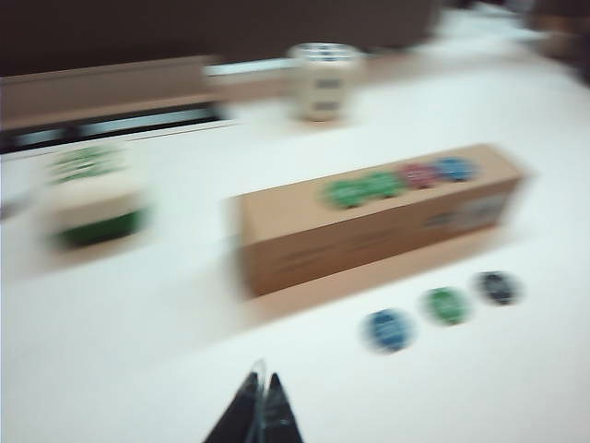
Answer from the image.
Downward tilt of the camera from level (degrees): 43
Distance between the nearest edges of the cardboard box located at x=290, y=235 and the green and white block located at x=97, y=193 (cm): 10.0
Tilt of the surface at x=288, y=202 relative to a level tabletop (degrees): 1
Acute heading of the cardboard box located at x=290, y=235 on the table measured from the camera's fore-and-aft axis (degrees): 68
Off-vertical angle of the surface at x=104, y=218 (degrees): 1
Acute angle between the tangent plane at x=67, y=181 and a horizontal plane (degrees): 9
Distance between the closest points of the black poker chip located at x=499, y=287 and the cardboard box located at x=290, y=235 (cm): 4.5
